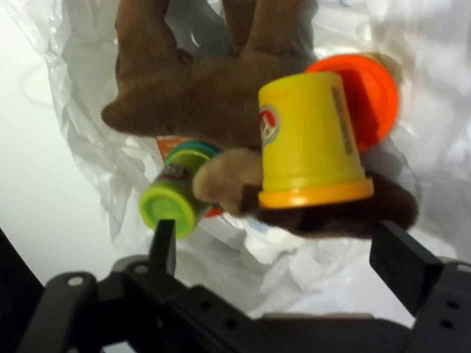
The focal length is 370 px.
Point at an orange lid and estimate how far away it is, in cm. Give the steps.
Pixel: (367, 80)
Edges: (335, 56), (388, 133)
Size in pixels = sqrt((388 - 335)^2 + (133 - 56)^2) = 93 px
Physical size: about 4.6 cm
Depth = focal length * physical size / size in pixels = 370 * 4.6 / 93 = 18.3 cm
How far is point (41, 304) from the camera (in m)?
0.098
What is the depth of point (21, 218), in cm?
52.8
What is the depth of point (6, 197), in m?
0.516
